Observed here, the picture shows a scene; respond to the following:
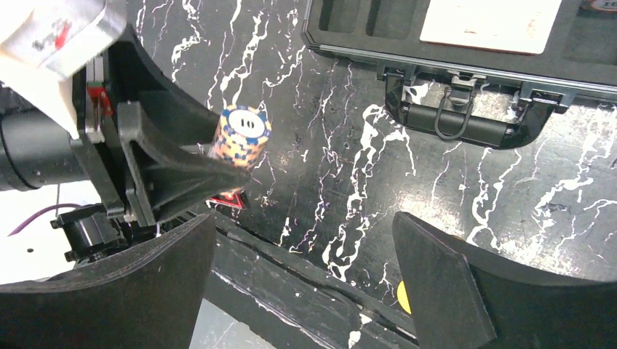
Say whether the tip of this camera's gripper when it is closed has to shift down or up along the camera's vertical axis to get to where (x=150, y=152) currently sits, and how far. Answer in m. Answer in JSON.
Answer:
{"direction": "up", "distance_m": 0.032}

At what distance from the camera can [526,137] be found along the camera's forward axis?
0.275 m

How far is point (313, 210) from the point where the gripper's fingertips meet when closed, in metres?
0.255

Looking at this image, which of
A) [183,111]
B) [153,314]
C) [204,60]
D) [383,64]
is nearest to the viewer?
[153,314]

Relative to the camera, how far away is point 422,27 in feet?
0.893

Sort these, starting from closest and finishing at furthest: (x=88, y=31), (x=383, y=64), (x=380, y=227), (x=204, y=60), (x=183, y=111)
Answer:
(x=88, y=31) → (x=183, y=111) → (x=383, y=64) → (x=380, y=227) → (x=204, y=60)

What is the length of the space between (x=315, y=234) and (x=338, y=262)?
0.045 m

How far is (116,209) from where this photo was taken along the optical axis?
20.0 cm

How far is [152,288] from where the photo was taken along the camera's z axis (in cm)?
8.8

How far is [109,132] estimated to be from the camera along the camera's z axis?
171 millimetres

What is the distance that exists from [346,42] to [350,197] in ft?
0.564

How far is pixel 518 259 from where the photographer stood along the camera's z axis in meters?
0.307

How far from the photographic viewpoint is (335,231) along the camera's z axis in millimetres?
393

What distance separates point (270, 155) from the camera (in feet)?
1.388

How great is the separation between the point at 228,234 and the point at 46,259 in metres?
0.218

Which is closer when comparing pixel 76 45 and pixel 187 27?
pixel 76 45

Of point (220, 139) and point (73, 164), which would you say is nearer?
point (73, 164)

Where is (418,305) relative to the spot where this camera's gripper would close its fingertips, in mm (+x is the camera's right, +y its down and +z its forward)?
(42, 28, -33)

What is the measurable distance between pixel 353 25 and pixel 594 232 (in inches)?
11.67

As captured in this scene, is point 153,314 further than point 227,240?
No

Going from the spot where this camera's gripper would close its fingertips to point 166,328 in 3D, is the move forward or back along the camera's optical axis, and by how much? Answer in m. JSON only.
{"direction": "back", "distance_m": 0.053}

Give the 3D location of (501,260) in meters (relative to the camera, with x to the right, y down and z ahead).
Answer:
(0.053, 0.023, 0.086)

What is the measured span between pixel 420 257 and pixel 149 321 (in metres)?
0.089

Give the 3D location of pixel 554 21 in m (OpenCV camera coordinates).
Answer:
(0.180, -0.115, 0.229)

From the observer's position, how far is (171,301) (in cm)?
10.0

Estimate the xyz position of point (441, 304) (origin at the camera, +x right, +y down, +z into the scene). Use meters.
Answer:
(0.041, 0.039, 0.097)

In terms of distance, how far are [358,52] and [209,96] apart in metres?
0.248
